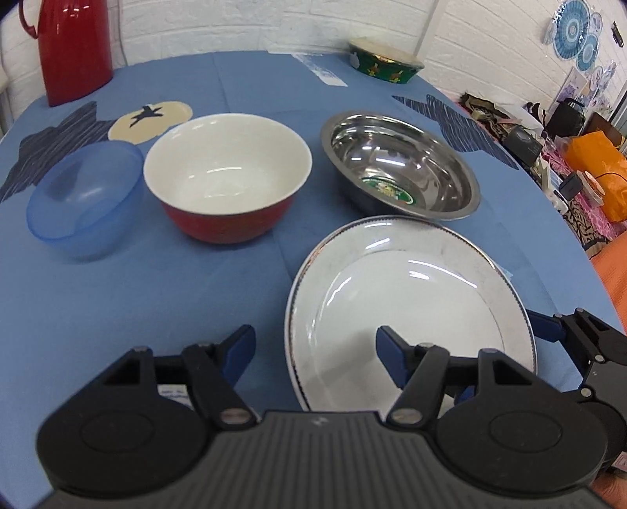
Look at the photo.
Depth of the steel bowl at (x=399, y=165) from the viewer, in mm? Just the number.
264
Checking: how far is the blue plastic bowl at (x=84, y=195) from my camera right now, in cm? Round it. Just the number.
19
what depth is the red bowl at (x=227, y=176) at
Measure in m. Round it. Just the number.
0.22
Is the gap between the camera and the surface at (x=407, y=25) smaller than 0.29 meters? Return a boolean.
False
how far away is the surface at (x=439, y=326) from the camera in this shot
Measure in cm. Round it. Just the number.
19
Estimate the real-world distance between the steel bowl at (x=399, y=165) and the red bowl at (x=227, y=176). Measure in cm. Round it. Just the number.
16
